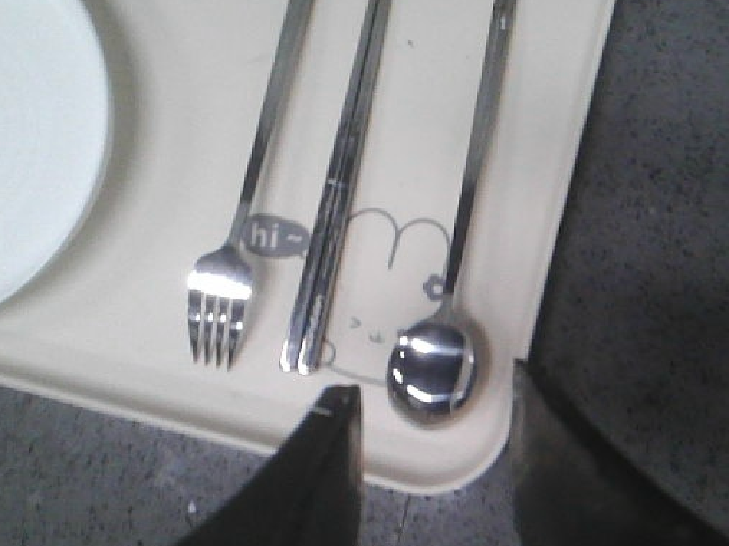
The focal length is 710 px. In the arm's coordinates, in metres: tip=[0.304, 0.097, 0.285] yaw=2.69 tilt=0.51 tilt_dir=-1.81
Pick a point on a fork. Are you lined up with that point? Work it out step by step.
Fork: pixel (222, 275)
Going straight down, the gripper lands at: (491, 377)
Error right in the picture ≈ -0.109 m
Error up in the picture ≈ 0.043 m
Picture right, in the arm's axes = (cos(yaw), sin(yaw)) = (cos(2.69), sin(2.69)) = (-0.900, 0.436)
Picture up, in the arm's axes = (-sin(yaw), cos(yaw)) = (-0.436, -0.900)
Move = error right * picture right + error up * picture up = -0.109 * (-0.900, 0.436) + 0.043 * (-0.436, -0.900) = (0.079, -0.086) m
New position = tip + move = (0.304, 0.097) + (0.079, -0.086) = (0.383, 0.011) m
Distance to move = sqrt(0.079^2 + (-0.086)^2) = 0.117 m
Lined up (within 0.02 m)? 0.117 >= 0.02, so no
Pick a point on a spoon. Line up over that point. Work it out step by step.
Spoon: pixel (433, 371)
Going straight down, the gripper lands at: (491, 377)
Error right in the picture ≈ -0.021 m
Error up in the picture ≈ 0.003 m
Picture right, in the arm's axes = (cos(yaw), sin(yaw)) = (cos(2.69), sin(2.69)) = (-0.900, 0.436)
Picture up, in the arm's axes = (-sin(yaw), cos(yaw)) = (-0.436, -0.900)
Move = error right * picture right + error up * picture up = -0.021 * (-0.900, 0.436) + 0.003 * (-0.436, -0.900) = (0.018, -0.012) m
New position = tip + move = (0.304, 0.097) + (0.018, -0.012) = (0.322, 0.085) m
Distance to move = sqrt(0.018^2 + (-0.012)^2) = 0.022 m
Lined up before the move (within 0.02 m)? 0.022 >= 0.02, so no
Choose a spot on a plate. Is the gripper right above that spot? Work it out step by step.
Plate: pixel (39, 84)
Going straight down, the gripper lands at: (491, 377)
Error right in the picture ≈ -0.188 m
Error up in the picture ≈ 0.127 m
Picture right, in the arm's axes = (cos(yaw), sin(yaw)) = (cos(2.69), sin(2.69)) = (-0.900, 0.436)
Picture up, in the arm's axes = (-sin(yaw), cos(yaw)) = (-0.436, -0.900)
Move = error right * picture right + error up * picture up = -0.188 * (-0.900, 0.436) + 0.127 * (-0.436, -0.900) = (0.114, -0.196) m
New position = tip + move = (0.304, 0.097) + (0.114, -0.196) = (0.418, -0.099) m
Distance to move = sqrt(0.114^2 + (-0.196)^2) = 0.227 m
Lined up (within 0.02 m)? 0.227 >= 0.02, so no
